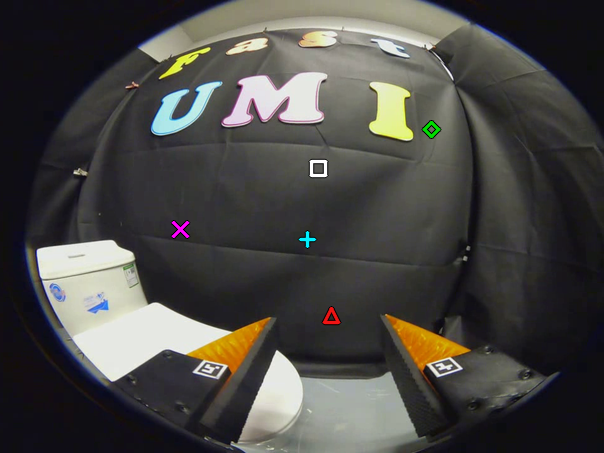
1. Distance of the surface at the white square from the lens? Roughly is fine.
Roughly 63cm
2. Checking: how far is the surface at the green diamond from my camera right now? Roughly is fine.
Roughly 59cm
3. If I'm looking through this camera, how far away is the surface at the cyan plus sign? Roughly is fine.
Roughly 63cm
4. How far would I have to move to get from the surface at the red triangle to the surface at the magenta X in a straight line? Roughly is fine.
Roughly 63cm
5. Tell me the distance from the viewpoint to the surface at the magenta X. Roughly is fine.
Roughly 65cm
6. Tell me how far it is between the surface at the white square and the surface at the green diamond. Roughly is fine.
Roughly 49cm
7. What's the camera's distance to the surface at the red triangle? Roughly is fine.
Roughly 64cm
